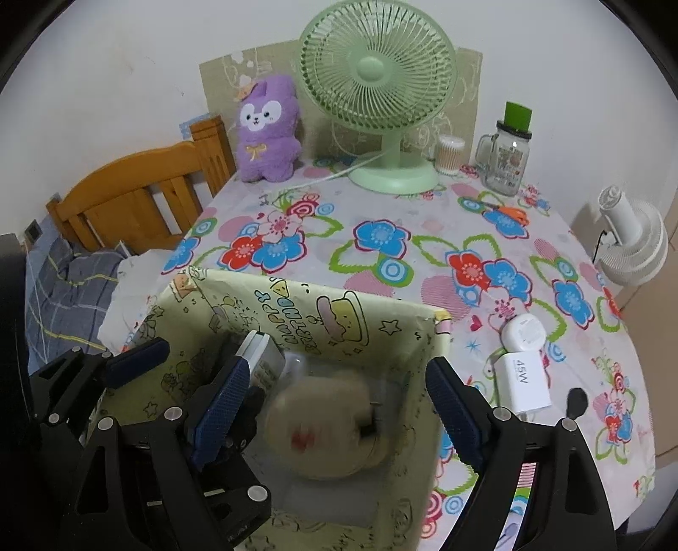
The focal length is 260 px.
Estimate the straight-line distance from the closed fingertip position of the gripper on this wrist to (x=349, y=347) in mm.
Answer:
56

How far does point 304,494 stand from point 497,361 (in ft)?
0.650

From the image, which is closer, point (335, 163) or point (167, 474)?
point (167, 474)

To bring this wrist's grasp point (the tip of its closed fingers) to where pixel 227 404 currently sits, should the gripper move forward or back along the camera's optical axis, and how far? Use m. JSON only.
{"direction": "back", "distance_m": 0.041}

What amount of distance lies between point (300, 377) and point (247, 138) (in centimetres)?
43.9

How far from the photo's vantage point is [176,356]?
6.86 inches

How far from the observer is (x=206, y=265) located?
1.081ft

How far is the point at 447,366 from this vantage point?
10.0cm

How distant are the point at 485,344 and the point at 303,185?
394mm

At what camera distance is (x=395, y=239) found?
0.331 meters

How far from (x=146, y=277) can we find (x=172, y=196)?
291 mm

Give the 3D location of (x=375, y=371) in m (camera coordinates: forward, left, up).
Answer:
(0.202, -0.031, -0.066)

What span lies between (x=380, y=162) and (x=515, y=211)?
27.1cm

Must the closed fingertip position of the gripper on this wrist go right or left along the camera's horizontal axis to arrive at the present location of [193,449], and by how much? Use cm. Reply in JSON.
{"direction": "left", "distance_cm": 4.5}

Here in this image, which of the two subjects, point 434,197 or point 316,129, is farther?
point 316,129

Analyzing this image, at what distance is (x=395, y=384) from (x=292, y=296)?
4.39 inches

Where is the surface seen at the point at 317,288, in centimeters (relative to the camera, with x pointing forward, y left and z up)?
(15.8, 1.2, 0.1)

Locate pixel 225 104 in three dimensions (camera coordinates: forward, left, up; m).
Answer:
(0.436, 0.248, 0.414)

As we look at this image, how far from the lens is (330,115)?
1.061ft

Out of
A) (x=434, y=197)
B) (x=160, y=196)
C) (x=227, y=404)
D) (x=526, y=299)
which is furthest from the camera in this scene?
(x=160, y=196)

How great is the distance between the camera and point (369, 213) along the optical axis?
379mm

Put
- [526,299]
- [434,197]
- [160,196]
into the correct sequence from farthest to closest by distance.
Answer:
[160,196]
[434,197]
[526,299]

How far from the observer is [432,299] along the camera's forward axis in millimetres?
267

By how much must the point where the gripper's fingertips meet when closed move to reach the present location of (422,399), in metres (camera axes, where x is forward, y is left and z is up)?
(0.002, -0.047, -0.024)

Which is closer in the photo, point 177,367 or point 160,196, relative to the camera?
point 177,367

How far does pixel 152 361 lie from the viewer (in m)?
0.133

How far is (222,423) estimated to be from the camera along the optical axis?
82mm
